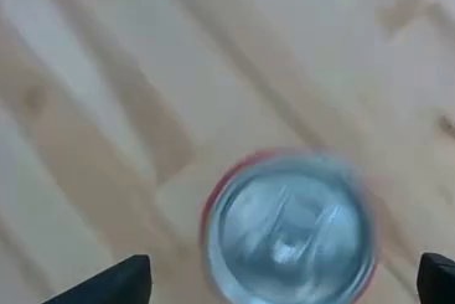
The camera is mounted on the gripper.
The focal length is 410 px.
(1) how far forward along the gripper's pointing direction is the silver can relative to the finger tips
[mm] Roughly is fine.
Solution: roughly 24 mm
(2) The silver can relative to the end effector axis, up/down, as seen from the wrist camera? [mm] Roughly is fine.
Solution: 6 mm up
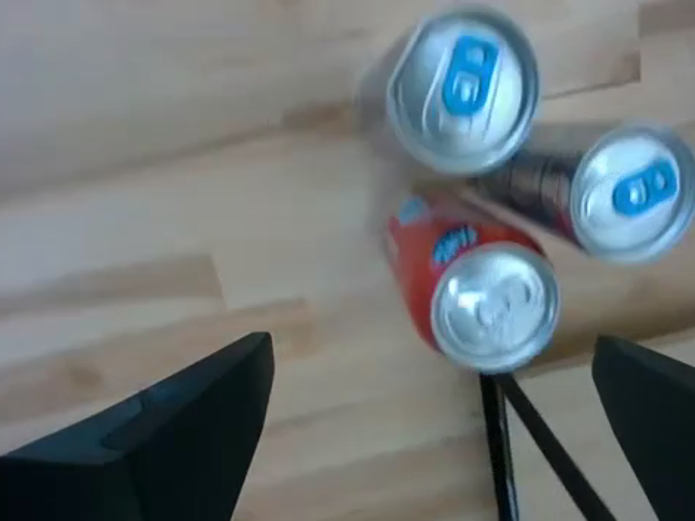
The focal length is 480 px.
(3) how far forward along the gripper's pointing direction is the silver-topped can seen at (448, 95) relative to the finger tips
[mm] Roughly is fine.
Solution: roughly 69 mm
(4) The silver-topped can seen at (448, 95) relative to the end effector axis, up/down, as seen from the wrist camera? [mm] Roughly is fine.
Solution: 56 mm up
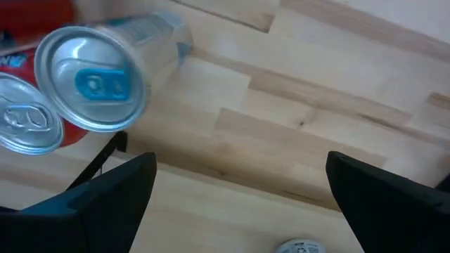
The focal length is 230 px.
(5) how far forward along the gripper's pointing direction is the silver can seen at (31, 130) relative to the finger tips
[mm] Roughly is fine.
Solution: roughly 31 mm
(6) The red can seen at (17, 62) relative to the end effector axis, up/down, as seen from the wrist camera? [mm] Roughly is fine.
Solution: 45 mm up
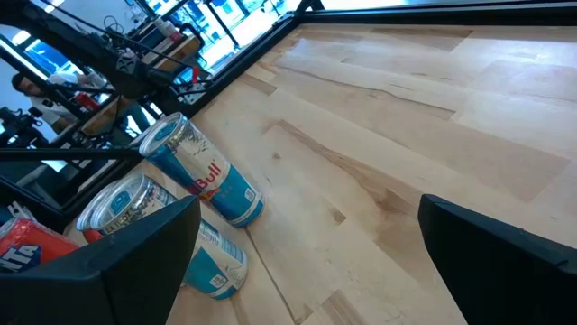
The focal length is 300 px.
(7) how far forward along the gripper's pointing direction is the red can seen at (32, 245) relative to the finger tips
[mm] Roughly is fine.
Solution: roughly 216 mm
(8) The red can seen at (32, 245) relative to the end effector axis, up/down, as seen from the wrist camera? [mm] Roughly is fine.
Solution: 173 mm down
